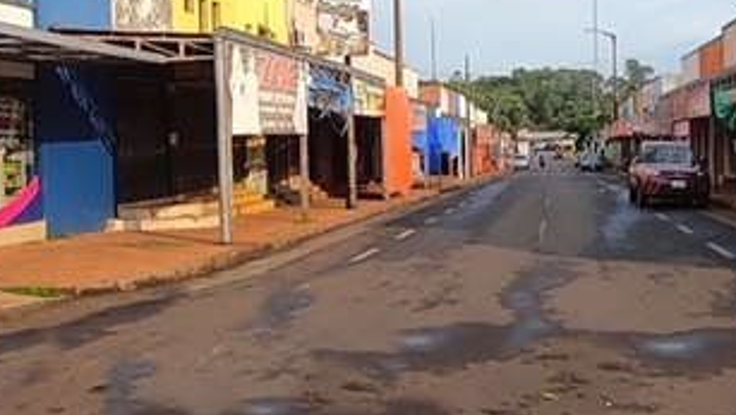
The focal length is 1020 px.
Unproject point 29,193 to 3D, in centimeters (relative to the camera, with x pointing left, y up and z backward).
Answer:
(590, 28, -1889)

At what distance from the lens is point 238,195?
26.3 meters

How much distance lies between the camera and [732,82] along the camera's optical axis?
3133 centimetres

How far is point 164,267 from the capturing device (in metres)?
14.9

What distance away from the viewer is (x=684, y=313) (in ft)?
32.8

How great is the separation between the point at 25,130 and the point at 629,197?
64.5ft

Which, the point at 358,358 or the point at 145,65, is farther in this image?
the point at 145,65

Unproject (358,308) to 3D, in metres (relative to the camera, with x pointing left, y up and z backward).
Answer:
(0.09, -1.06, -11.05)

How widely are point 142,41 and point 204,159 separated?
25.8ft

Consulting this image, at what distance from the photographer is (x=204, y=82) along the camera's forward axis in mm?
23776

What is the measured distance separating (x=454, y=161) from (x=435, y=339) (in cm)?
5456

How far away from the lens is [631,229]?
20.3 m

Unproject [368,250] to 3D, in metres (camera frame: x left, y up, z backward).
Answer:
(-0.02, -0.72, -17.54)

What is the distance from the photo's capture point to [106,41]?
1819 centimetres

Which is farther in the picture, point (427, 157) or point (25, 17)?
point (427, 157)

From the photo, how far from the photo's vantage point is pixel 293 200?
103ft

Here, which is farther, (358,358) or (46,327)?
(46,327)

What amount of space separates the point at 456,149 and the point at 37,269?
151ft

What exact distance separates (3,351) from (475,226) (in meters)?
13.6

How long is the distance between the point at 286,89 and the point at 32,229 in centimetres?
567

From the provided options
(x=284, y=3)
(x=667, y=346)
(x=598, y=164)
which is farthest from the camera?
(x=598, y=164)

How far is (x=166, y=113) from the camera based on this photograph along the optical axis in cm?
2356

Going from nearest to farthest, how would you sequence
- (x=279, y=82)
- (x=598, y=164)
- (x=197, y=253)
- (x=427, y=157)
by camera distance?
1. (x=197, y=253)
2. (x=279, y=82)
3. (x=427, y=157)
4. (x=598, y=164)
